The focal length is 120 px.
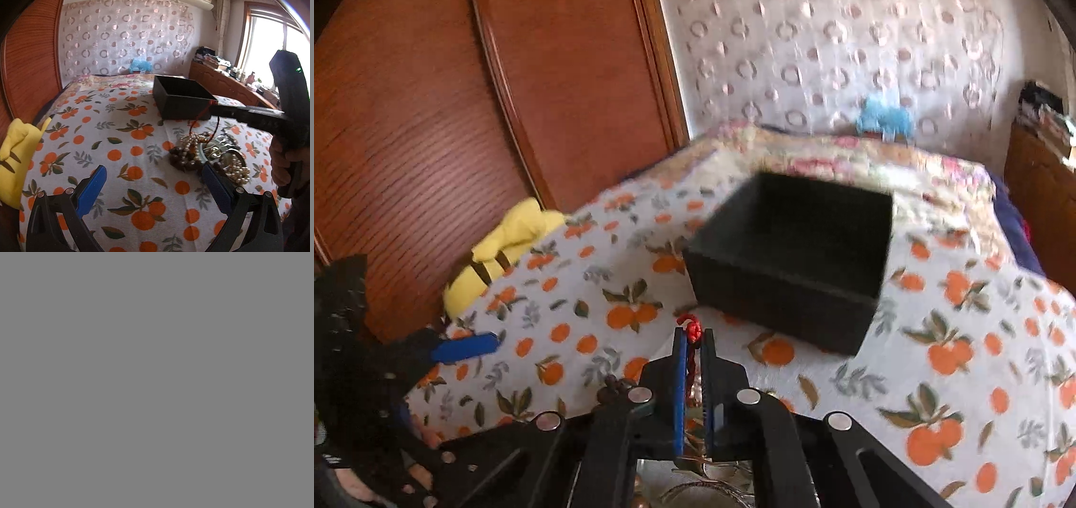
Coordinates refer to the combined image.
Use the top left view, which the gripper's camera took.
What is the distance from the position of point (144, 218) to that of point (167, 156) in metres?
0.100

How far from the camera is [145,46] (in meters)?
1.647

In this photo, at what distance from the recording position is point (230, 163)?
17.2 centimetres

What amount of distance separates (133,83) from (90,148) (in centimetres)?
112.0

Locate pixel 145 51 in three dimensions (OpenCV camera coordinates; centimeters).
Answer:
(-16.5, -137.0, 170.7)

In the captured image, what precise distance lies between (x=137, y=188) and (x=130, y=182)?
1.3 cm

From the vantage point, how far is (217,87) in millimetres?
1498

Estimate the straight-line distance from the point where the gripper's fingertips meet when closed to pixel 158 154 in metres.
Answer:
0.051

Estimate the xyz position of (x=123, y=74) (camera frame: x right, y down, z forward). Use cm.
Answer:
(-55.2, -101.4, 186.3)

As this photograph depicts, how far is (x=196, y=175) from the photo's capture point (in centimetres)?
16.1

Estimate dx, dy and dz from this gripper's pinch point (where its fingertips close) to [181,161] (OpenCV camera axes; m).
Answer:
(0.038, 0.007, 0.031)

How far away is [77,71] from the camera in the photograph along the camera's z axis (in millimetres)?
1540

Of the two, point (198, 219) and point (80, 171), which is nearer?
point (198, 219)

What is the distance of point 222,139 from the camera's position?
0.226 metres

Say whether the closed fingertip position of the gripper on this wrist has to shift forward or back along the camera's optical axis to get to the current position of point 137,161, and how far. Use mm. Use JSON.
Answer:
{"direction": "forward", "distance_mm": 37}

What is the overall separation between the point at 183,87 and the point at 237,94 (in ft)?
4.356

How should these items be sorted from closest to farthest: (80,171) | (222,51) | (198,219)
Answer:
(198,219), (80,171), (222,51)

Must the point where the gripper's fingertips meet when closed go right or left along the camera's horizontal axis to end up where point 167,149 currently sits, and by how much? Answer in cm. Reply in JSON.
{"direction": "right", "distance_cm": 2.1}

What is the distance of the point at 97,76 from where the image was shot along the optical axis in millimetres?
1164

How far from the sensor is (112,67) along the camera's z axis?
172.7 centimetres

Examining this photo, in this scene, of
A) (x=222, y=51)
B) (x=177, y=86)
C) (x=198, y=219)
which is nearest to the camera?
(x=198, y=219)

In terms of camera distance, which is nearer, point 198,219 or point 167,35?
point 198,219

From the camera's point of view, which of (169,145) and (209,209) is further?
(169,145)

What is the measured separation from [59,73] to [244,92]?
2.072 metres

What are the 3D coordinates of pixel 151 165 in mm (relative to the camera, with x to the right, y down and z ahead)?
(-5, 48, 165)

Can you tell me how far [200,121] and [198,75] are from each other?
199.5 cm

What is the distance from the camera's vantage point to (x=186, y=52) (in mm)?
1808
